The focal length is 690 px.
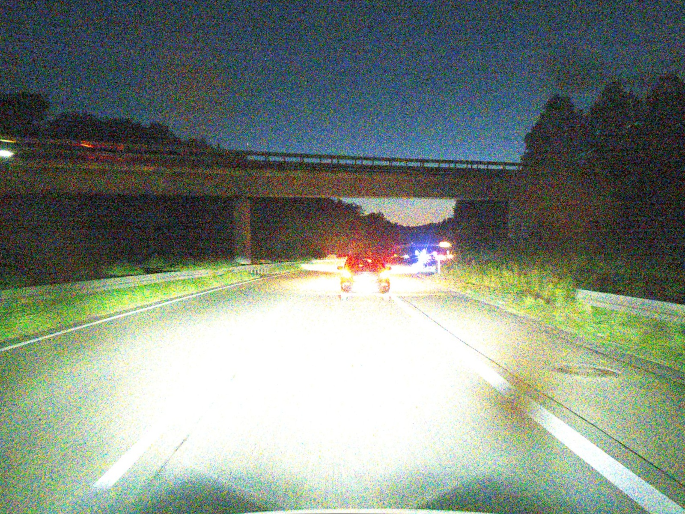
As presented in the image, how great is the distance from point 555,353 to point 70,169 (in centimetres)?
3196

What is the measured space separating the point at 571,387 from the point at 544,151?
198 feet

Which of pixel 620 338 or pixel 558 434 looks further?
pixel 620 338

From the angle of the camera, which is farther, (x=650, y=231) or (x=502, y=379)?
(x=650, y=231)

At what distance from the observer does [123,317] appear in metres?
15.9

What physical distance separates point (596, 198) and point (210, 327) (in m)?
24.0

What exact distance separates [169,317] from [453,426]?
11.1 metres

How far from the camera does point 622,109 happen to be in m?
65.0

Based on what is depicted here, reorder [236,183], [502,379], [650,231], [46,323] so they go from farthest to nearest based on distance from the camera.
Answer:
[236,183] → [650,231] → [46,323] → [502,379]

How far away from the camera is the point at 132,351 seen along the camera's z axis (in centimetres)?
1055

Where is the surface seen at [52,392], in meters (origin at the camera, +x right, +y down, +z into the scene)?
(-3.12, 1.39, 7.43)

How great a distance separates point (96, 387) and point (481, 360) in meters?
5.33

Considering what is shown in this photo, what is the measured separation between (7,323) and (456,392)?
8.30 metres

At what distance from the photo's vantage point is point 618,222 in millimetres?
29742

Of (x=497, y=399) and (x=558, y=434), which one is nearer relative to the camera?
(x=558, y=434)

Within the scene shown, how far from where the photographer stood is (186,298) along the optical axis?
75.0 feet

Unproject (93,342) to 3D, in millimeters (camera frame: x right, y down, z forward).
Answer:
(-4165, 1354, 11579)

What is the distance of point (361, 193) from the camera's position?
160 feet

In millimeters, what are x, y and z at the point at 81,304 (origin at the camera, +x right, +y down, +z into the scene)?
(-5815, 1016, 15361)

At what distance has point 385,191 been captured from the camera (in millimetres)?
49506

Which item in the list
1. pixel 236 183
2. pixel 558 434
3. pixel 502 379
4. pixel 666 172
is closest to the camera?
pixel 558 434

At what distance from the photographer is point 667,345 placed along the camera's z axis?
1076 centimetres

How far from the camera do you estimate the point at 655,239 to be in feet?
81.1
